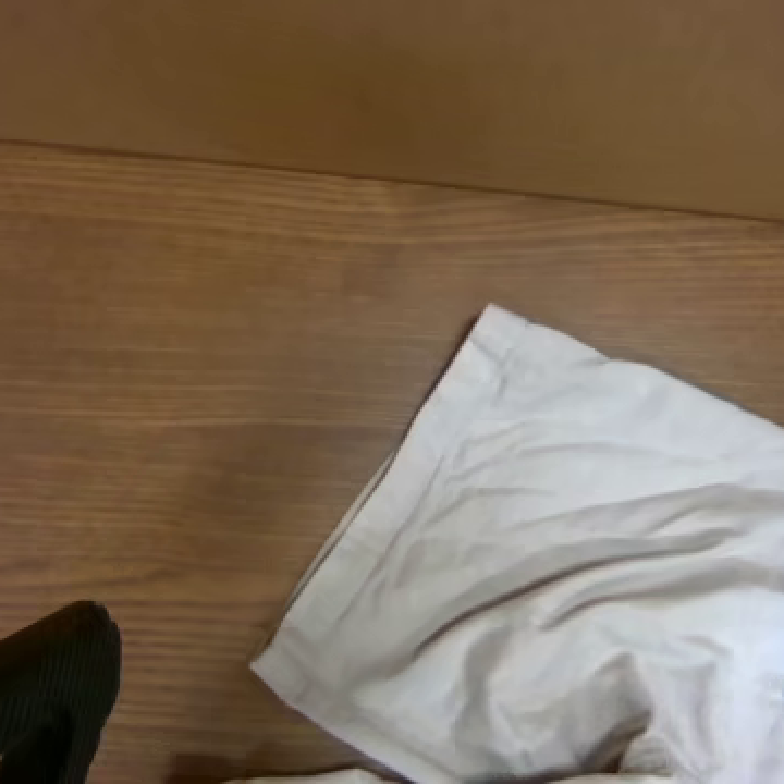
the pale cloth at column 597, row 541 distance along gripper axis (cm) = 27.1
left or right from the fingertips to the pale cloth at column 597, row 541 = right
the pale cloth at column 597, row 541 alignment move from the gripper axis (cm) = 8.3 to the right and 19.3 down
